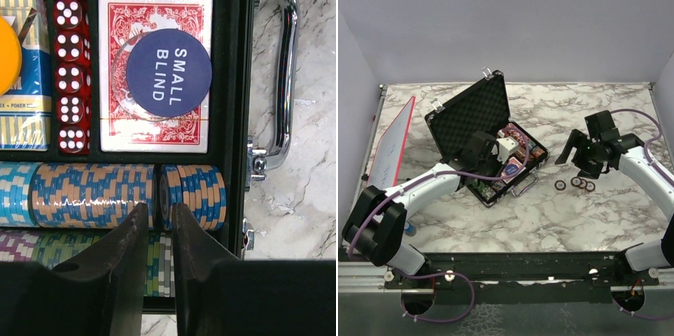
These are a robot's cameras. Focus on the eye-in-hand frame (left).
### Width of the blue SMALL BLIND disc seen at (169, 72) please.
Just about 4.7 cm.

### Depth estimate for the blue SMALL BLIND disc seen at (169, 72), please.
It's 16.8 cm away.

